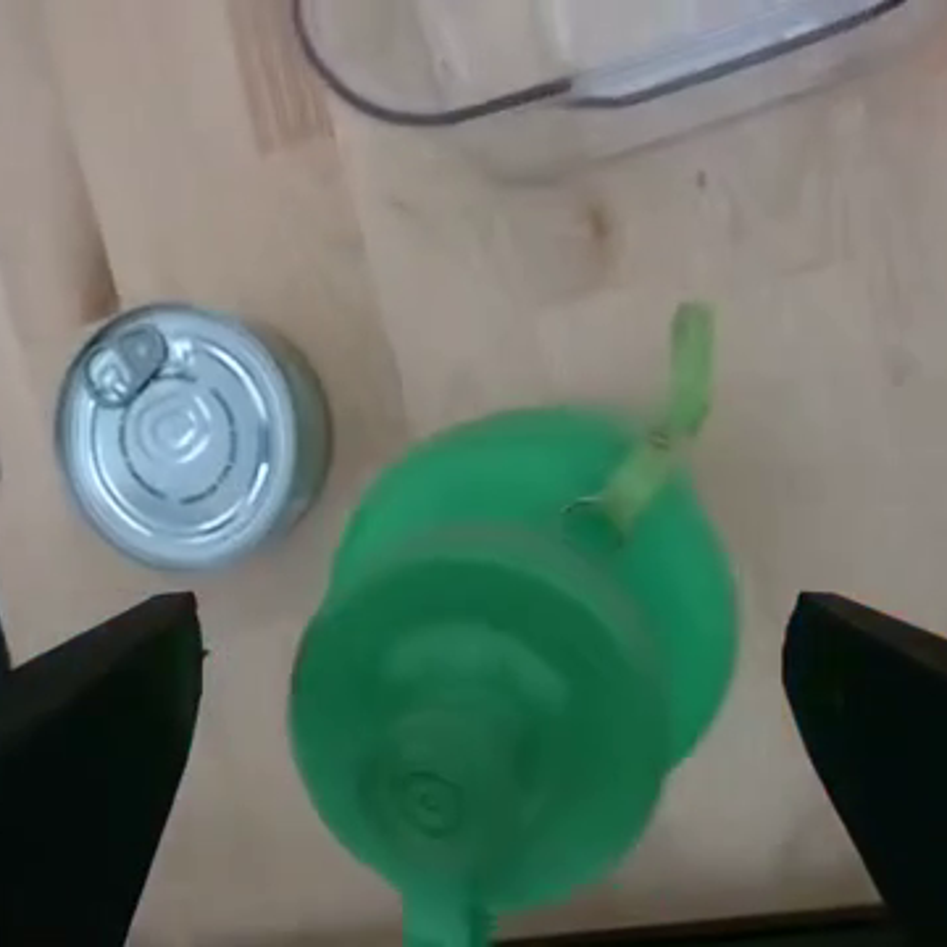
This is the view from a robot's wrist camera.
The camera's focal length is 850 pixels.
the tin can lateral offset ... Left: 78 mm.
